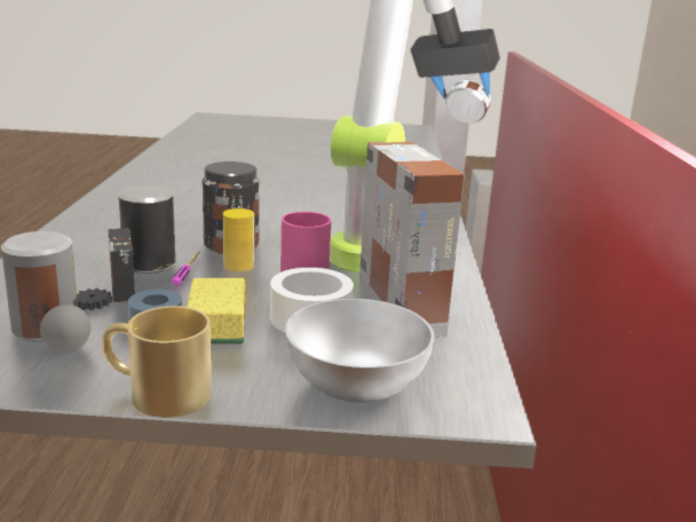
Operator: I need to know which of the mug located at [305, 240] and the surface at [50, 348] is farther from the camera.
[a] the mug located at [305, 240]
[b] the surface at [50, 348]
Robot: [a]
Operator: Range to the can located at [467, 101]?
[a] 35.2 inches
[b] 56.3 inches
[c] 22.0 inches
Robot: [b]
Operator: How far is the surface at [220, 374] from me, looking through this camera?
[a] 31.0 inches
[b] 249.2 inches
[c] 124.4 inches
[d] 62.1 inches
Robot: [a]
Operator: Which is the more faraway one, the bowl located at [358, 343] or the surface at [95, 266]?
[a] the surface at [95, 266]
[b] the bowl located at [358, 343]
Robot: [a]
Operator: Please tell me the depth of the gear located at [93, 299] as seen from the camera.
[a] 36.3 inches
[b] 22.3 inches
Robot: [a]
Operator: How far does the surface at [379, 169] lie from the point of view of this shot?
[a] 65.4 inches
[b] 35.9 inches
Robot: [b]
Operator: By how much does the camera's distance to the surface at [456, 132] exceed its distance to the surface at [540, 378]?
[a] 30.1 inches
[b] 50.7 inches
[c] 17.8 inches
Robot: [a]
